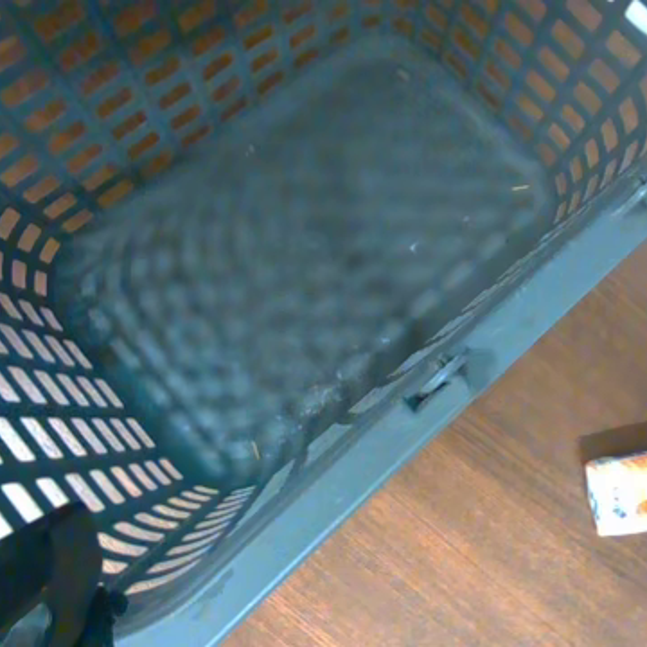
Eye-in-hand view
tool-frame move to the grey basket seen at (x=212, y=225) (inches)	left: 5.1, then down: 1.9, then forward: 13.2
